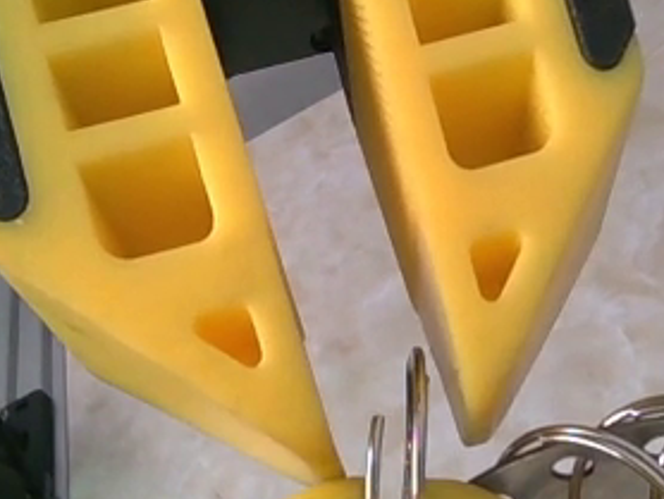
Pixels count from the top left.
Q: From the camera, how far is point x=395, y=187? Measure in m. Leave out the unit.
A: 0.095
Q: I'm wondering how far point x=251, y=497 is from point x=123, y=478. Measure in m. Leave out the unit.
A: 0.100
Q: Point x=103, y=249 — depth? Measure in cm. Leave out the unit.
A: 8.8
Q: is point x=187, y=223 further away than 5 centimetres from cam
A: Yes
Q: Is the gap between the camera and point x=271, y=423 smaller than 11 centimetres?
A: Yes
